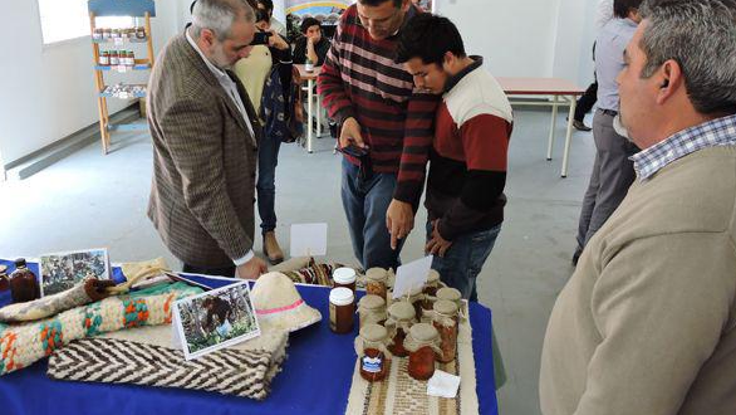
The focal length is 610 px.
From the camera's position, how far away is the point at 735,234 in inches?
31.0

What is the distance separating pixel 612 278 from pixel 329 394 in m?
0.72

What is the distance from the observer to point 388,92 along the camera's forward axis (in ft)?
6.81

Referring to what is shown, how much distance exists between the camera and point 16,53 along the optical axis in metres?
4.71

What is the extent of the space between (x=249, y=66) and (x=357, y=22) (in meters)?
1.09

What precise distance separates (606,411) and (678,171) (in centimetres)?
34

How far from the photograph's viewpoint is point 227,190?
1834mm

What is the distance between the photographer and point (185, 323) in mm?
1410

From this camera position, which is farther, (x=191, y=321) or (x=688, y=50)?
(x=191, y=321)

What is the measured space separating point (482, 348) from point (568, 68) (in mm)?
6351

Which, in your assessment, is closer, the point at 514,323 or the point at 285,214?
the point at 514,323

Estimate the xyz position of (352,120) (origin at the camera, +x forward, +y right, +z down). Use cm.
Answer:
(213, -6, -30)

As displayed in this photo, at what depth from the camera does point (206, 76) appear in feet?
5.56

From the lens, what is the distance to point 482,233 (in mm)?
1903

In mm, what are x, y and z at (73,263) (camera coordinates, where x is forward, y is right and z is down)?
(1708, -842, 160)

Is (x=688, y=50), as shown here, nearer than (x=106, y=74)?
Yes

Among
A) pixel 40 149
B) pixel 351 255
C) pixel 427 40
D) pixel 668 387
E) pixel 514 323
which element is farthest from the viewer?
pixel 40 149

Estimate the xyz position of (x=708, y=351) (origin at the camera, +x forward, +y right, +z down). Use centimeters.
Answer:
(80, 44, 18)

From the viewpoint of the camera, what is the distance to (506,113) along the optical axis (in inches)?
67.5

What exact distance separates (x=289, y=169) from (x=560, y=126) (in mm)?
3253

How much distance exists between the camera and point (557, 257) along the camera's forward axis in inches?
141

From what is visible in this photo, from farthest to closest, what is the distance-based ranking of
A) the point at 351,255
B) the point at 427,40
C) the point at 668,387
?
1. the point at 351,255
2. the point at 427,40
3. the point at 668,387

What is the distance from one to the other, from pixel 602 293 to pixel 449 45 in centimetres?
103
